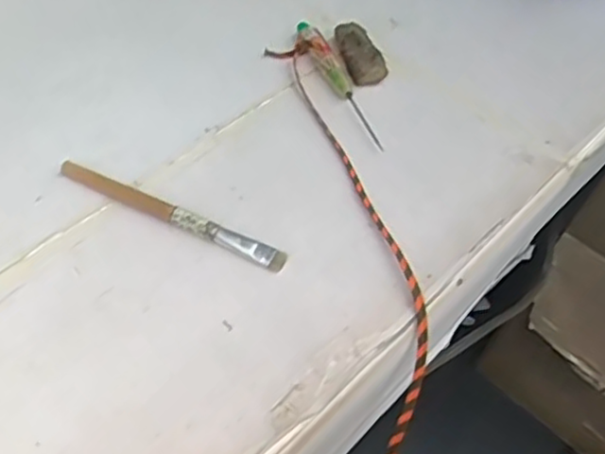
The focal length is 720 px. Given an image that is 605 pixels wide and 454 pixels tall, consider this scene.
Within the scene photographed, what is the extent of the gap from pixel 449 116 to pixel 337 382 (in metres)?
0.186

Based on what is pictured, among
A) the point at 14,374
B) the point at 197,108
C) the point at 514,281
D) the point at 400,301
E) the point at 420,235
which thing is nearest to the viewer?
the point at 14,374

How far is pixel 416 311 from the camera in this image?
1.108ft

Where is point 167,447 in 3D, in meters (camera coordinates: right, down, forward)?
(-0.055, 0.090, 0.289)

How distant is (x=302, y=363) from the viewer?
31.9cm

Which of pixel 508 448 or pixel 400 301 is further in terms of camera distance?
pixel 508 448

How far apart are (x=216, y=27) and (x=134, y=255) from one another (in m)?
0.198

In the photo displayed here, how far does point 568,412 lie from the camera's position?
1058mm

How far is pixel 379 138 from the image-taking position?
413 millimetres

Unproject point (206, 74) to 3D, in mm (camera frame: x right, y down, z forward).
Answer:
(-61, -96, 450)

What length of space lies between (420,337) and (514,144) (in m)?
0.140

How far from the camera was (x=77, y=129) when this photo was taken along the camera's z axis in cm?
40.3

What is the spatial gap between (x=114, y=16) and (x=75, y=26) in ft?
0.091

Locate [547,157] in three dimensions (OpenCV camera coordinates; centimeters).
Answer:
(14.0, -4.0, 41.4)

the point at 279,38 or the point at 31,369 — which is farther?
the point at 279,38

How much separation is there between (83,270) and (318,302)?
4.48 inches

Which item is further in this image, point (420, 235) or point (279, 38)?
point (279, 38)

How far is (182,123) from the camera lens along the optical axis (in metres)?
0.418

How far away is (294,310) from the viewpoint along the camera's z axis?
1.106 feet

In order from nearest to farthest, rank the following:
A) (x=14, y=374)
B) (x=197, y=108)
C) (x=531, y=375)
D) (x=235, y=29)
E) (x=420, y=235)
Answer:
(x=14, y=374), (x=420, y=235), (x=197, y=108), (x=235, y=29), (x=531, y=375)

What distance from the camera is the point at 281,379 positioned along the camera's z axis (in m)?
0.313

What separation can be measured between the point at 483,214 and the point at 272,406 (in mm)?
159

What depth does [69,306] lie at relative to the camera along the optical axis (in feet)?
1.080
